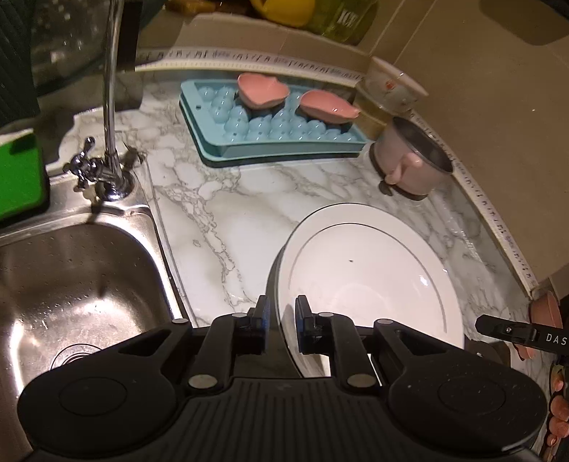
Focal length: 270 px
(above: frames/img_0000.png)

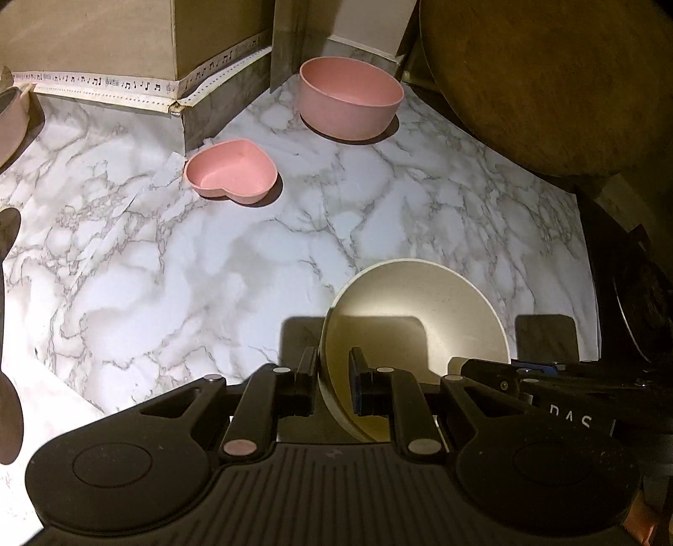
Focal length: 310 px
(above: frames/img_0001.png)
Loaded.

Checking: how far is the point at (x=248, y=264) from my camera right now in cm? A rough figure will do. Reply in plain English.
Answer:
Looks like 23 cm.
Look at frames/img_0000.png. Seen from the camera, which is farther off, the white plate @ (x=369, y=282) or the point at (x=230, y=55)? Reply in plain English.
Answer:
I'd go with the point at (x=230, y=55).
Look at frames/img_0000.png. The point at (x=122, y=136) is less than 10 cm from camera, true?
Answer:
No.
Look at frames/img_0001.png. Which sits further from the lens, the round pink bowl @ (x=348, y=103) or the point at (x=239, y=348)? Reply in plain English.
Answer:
It's the round pink bowl @ (x=348, y=103).
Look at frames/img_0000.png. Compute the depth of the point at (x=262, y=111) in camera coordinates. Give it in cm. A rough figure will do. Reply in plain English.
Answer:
It's roughly 31 cm from the lens.
